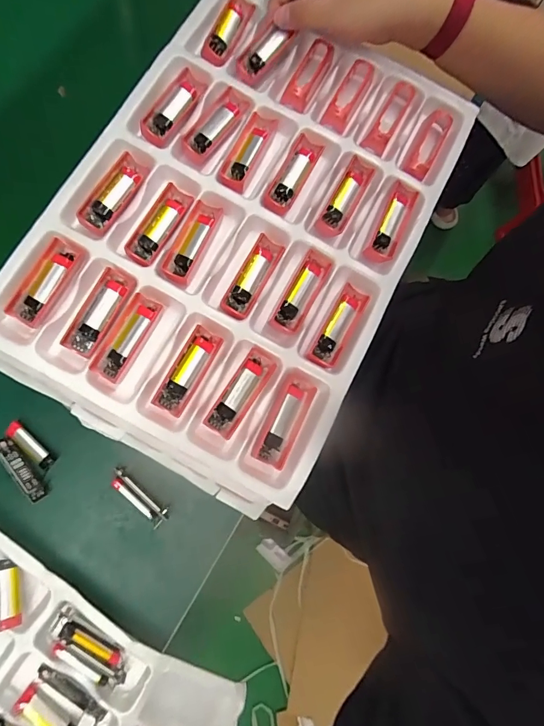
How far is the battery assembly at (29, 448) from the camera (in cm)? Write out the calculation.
Edge pixels: (9, 423), (52, 465)
True size: about 5.8 cm
Size in pixels = sqrt((52 - 9)^2 + (465 - 423)^2) = 60 px
Focal length: about 400 px
Depth = focal length * true size / size in pixels = 400 * 5.8 / 60 = 38.7 cm
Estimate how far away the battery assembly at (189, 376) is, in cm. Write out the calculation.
Edge pixels: (207, 336), (163, 408)
True size: about 7.4 cm
Size in pixels = sqrt((207 - 163)^2 + (408 - 336)^2) = 84 px
Depth = focal length * true size / size in pixels = 400 * 7.4 / 84 = 35.2 cm
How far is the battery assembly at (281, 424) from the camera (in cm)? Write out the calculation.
Edge pixels: (298, 386), (265, 462)
True size: about 7.2 cm
Size in pixels = sqrt((298 - 265)^2 + (462 - 386)^2) = 83 px
Depth = focal length * true size / size in pixels = 400 * 7.2 / 83 = 34.7 cm
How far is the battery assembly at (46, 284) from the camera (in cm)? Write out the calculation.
Edge pixels: (68, 252), (26, 323)
True size: about 7.3 cm
Size in pixels = sqrt((68 - 26)^2 + (323 - 252)^2) = 82 px
Depth = focal length * true size / size in pixels = 400 * 7.3 / 82 = 35.6 cm
